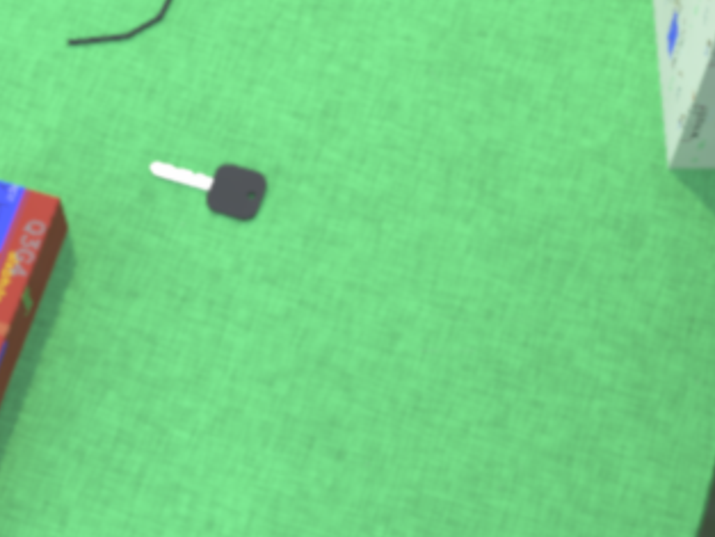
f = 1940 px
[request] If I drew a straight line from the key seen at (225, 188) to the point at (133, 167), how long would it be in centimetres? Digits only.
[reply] 5
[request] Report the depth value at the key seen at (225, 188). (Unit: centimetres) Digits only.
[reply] 97
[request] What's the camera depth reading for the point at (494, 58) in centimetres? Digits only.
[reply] 100
